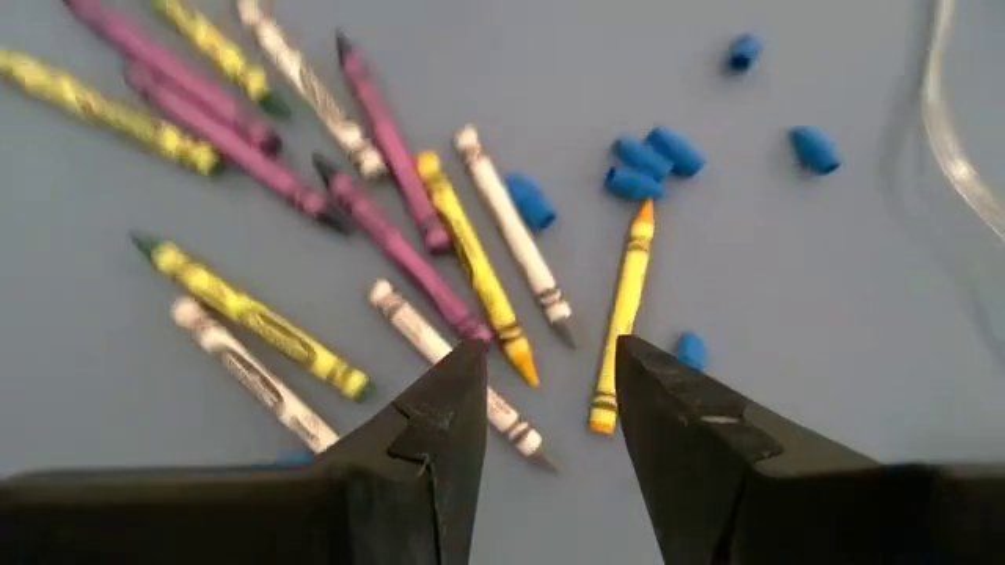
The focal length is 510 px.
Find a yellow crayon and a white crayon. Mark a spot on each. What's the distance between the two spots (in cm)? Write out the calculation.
Yellow crayon: at (473, 256), depth ≈ 18.1 cm
White crayon: at (190, 314), depth ≈ 16.1 cm
Difference in the image plane ≈ 9.1 cm
Depth difference = 18.1 - 16.1 = 2.0 cm
Straight-line distance = sqrt(difference in the image plane^2 + depth difference^2) = sqrt(9.1^2 + 2.0^2) = 9.3 cm
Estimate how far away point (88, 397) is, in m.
0.154
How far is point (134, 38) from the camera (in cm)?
17.3
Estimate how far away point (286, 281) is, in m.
0.172
